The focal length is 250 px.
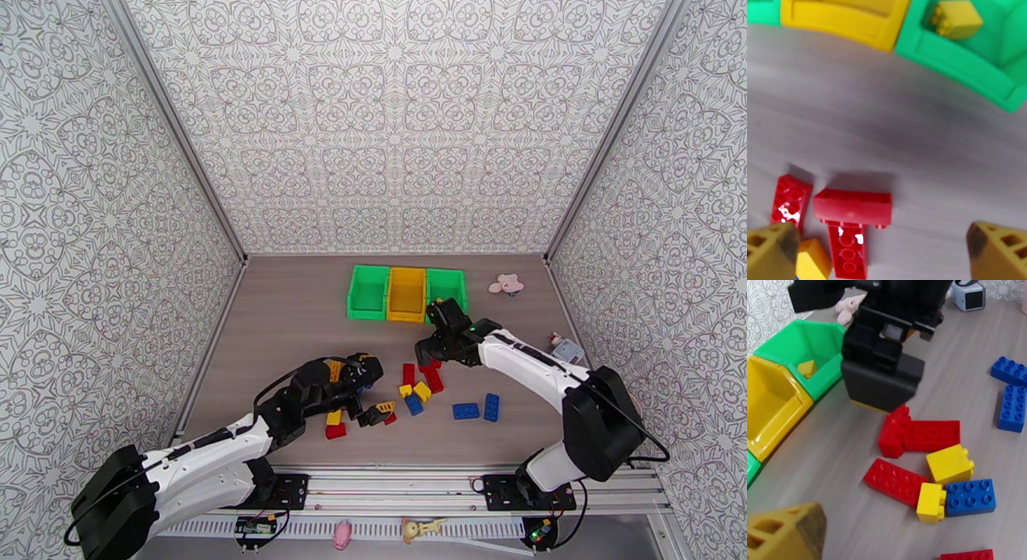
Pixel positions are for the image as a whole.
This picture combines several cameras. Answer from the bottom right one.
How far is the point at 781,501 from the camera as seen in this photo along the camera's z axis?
0.284 metres

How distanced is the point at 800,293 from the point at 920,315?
0.364 feet

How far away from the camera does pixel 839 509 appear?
26.4cm

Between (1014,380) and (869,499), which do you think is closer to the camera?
(869,499)

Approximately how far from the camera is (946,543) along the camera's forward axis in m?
0.215

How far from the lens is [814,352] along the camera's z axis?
478mm

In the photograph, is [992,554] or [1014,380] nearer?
[992,554]

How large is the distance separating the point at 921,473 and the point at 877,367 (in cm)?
14.4

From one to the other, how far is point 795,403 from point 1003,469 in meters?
0.284

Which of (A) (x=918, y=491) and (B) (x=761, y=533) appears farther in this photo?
(A) (x=918, y=491)

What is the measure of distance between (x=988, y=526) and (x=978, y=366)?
0.813ft

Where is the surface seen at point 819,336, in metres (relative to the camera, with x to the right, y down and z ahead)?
(-0.131, -0.151, 0.428)

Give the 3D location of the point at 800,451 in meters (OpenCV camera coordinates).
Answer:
(-0.124, 0.045, 0.331)

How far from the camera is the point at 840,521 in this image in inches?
10.03

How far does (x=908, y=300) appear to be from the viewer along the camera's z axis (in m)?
0.170

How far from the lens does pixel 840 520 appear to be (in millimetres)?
255

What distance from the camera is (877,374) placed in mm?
177
